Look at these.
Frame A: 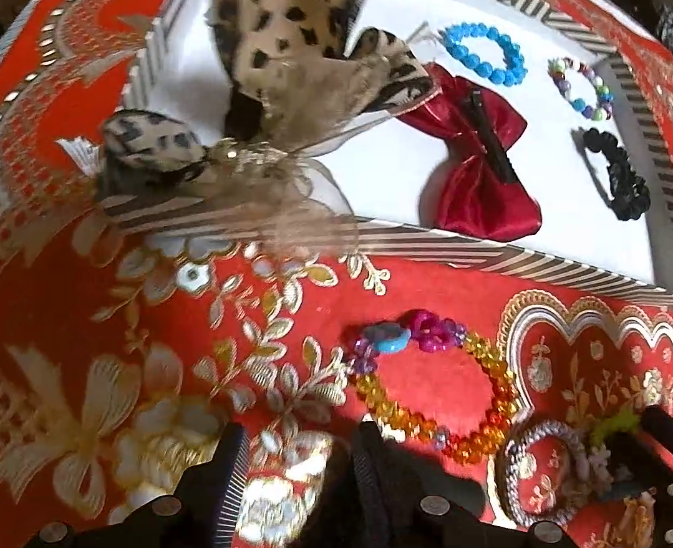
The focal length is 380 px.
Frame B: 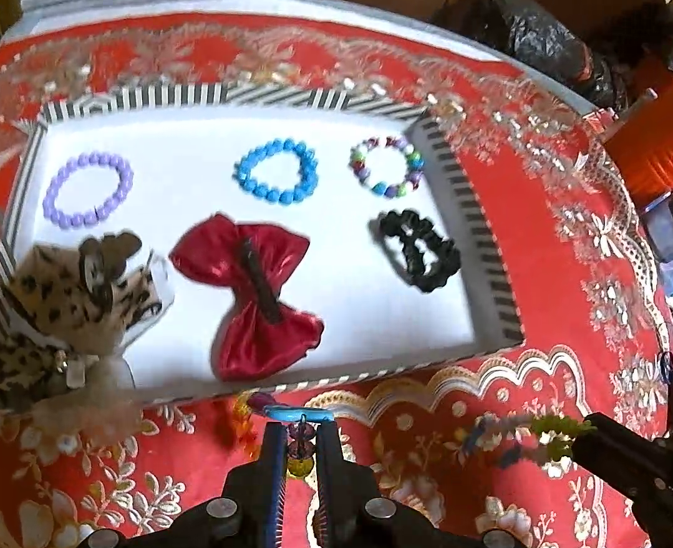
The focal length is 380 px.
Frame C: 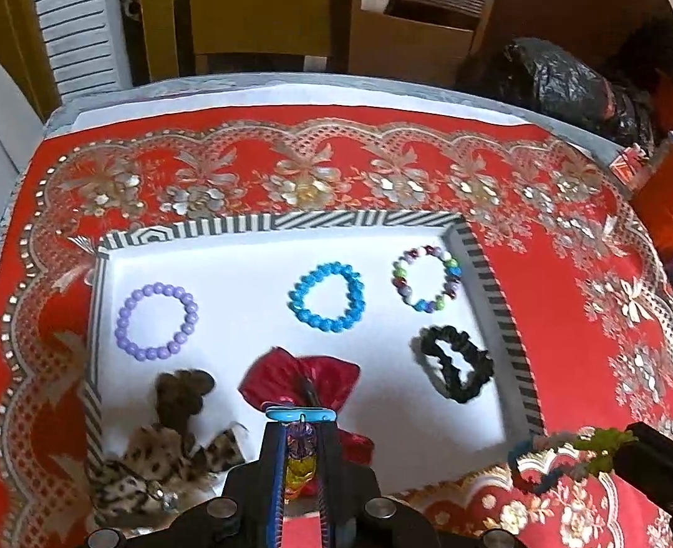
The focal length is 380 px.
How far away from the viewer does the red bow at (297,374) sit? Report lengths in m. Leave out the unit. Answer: 0.261
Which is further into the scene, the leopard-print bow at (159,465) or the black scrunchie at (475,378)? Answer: black scrunchie
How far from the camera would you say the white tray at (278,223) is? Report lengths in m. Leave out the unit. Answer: 0.320
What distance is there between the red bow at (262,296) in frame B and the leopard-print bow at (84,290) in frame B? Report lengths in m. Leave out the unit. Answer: 0.101
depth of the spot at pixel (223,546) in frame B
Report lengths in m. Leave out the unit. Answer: 0.062
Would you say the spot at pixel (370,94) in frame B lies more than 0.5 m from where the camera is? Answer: Nope
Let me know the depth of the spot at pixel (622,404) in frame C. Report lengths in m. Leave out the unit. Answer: 0.325
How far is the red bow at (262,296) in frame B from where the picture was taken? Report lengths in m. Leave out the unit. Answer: 0.211
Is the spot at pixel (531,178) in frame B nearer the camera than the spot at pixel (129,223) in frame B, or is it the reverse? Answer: spot at pixel (129,223) in frame B
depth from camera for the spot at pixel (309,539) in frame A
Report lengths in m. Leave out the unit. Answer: 0.118
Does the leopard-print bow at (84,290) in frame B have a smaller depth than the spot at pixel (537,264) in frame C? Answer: Yep
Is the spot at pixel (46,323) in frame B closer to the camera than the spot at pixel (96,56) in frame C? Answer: Yep
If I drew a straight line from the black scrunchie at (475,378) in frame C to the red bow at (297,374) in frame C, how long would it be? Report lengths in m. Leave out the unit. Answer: 0.149
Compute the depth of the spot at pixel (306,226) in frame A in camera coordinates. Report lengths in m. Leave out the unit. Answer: 0.110
